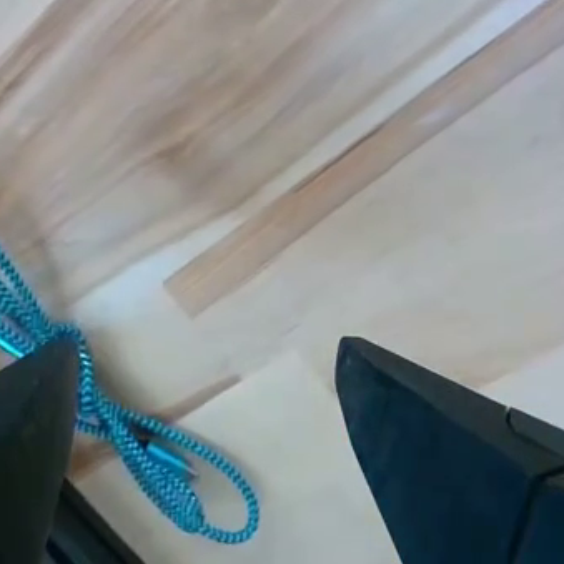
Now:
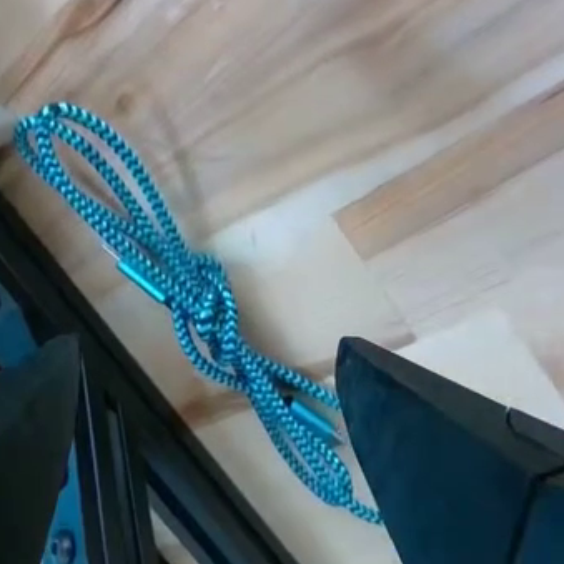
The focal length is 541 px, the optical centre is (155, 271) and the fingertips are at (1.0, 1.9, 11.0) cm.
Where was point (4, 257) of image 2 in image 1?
out of view
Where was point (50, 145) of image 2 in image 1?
out of view
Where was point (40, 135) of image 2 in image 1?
out of view
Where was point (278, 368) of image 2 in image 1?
[135, 415]
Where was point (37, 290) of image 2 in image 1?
out of view
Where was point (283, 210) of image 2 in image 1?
[124, 282]
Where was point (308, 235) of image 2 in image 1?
[146, 301]
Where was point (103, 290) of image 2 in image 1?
out of view
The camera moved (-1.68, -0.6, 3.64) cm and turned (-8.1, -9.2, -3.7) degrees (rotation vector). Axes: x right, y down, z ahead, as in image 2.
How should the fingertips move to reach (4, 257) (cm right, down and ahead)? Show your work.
In image 1: out of view, so can't triangulate
Estimated depth ≈ 17.4 cm
Right of the camera = (x − centre x) × depth / focal length = (4 − 155) × 17.4 / 541 = -4.9 cm
Down from the camera = (y − centre y) × depth / focal length = (257 − 271) × 17.4 / 541 = -0.5 cm
From the fingertips = (right, down, depth) − fingertips = (-4.9, -0.5, 17.4) − (1.0, 1.9, 11.0) = (-5.9, -2.4, 6.4) cm
Between the fingers? no
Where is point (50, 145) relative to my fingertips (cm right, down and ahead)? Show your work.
In image 1: out of view, so can't triangulate
Estimated depth ≈ 15.7 cm
Right of the camera = (x − centre x) × depth / focal length = (50 − 155) × 15.7 / 541 = -3.0 cm
Down from the camera = (y − centre y) × depth / focal length = (145 − 271) × 15.7 / 541 = -3.7 cm
From the fingertips = (right, down, depth) − fingertips = (-3.0, -3.7, 15.7) − (1.0, 1.9, 11.0) = (-4.0, -5.6, 4.7) cm
Between the fingers? no
